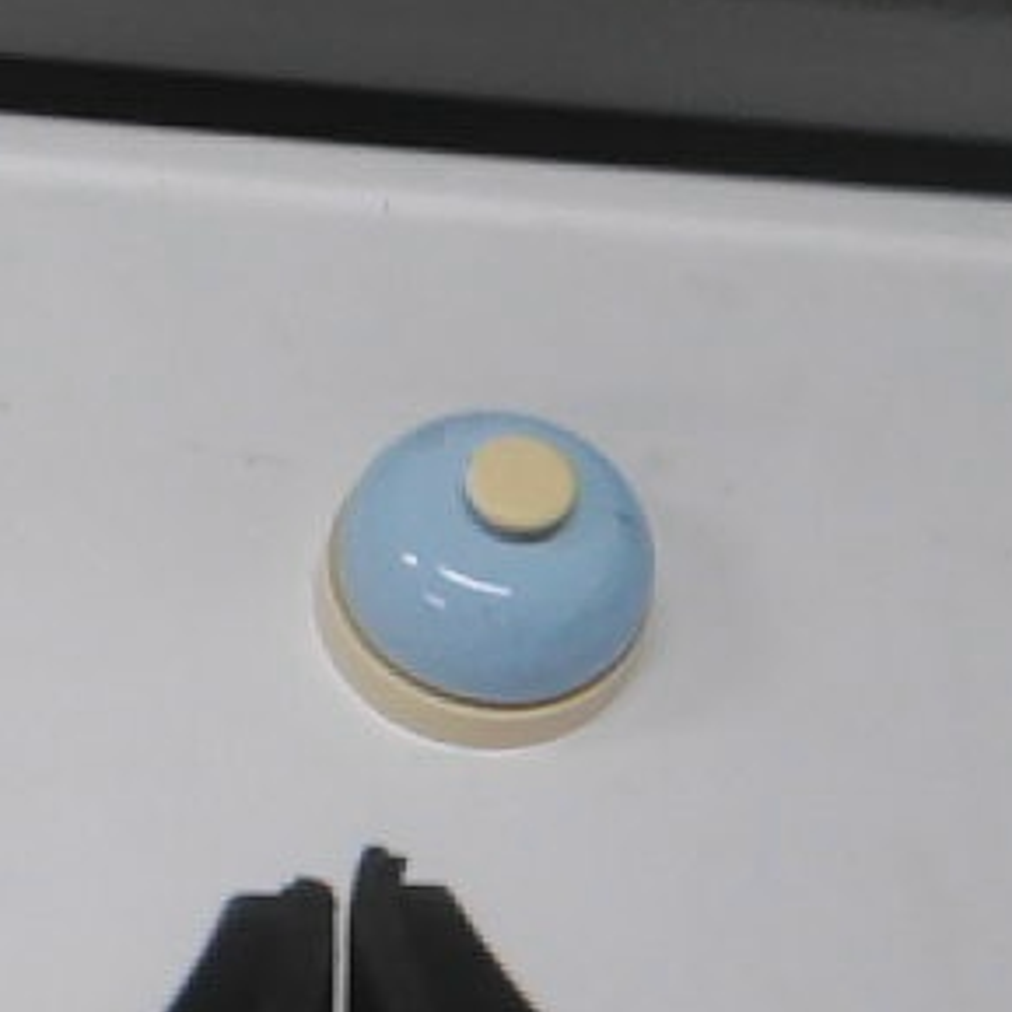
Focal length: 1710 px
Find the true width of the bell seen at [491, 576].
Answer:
6.0 centimetres
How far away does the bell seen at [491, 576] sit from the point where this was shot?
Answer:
30.1 centimetres
